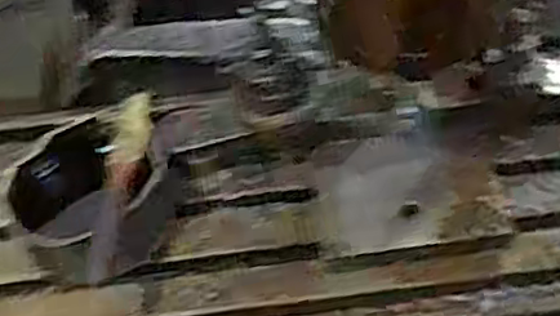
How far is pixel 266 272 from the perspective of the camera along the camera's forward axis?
0.57 m

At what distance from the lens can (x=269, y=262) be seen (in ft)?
1.87

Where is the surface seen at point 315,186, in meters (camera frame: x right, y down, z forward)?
(0.026, 0.021, 0.586)

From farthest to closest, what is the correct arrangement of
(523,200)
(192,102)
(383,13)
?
(192,102) > (523,200) > (383,13)

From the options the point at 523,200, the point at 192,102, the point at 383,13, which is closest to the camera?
the point at 383,13

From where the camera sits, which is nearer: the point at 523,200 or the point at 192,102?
the point at 523,200

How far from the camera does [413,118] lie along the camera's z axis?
1.926ft

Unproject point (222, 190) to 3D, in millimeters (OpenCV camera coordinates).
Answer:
(-42, 24, 595)

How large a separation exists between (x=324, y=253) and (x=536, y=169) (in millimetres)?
167

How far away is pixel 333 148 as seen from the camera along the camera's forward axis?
1.940 ft

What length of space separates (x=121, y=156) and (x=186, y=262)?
87 mm

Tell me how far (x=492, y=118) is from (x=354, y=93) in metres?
0.10

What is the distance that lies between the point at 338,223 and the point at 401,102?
101 mm

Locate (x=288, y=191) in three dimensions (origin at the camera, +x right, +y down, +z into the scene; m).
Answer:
(0.006, 0.024, 0.589)

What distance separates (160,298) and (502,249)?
9.27 inches

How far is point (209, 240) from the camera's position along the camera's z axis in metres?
0.58

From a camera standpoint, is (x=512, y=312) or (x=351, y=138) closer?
(x=512, y=312)

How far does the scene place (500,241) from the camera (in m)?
0.54

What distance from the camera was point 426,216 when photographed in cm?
55.1

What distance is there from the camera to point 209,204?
23.33 inches

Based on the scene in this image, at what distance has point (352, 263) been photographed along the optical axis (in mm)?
559

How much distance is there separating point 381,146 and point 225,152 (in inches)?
4.56
